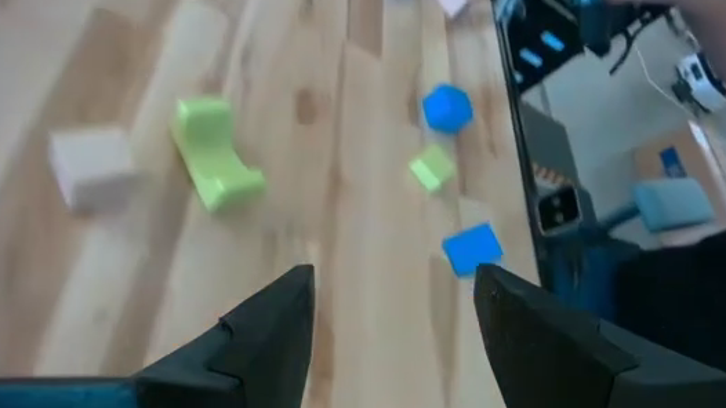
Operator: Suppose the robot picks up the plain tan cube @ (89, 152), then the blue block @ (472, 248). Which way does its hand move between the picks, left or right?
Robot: right
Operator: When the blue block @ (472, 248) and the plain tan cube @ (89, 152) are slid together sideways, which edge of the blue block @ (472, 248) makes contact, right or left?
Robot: left
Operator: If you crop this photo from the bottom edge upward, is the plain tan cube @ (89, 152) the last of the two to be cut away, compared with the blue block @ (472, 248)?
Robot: yes
